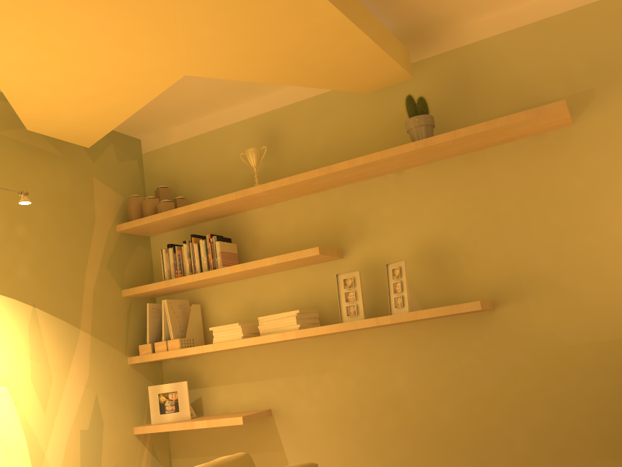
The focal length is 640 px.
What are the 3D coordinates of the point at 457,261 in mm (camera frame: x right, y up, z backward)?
(742, -142, -3229)

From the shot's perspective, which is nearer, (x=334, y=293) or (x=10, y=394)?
(x=10, y=394)

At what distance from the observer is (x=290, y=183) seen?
3.37 m

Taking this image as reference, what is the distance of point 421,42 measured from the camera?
344 centimetres

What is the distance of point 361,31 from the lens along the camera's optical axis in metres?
2.73

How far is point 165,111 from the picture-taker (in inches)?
153

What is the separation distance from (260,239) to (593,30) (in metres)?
2.06

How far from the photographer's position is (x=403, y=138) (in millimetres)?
3433

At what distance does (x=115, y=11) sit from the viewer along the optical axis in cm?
234

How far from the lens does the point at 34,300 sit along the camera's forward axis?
326 centimetres

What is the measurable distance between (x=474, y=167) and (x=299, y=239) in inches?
41.3

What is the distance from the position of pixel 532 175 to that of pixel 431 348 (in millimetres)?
992

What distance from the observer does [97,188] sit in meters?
3.82

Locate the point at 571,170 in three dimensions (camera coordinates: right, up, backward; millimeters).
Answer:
(1235, 297, -3030)

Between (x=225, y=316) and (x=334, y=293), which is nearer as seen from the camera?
(x=334, y=293)

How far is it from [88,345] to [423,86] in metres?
2.30

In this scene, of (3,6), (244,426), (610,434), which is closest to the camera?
(3,6)

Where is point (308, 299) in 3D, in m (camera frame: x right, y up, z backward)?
(-0.01, -0.37, -3.59)

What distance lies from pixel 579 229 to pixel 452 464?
4.24 ft

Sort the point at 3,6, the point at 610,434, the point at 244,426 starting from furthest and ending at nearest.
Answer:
the point at 244,426, the point at 610,434, the point at 3,6

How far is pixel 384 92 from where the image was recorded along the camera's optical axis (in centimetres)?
351

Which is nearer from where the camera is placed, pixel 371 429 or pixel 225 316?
pixel 371 429

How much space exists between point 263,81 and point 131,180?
1.44 metres
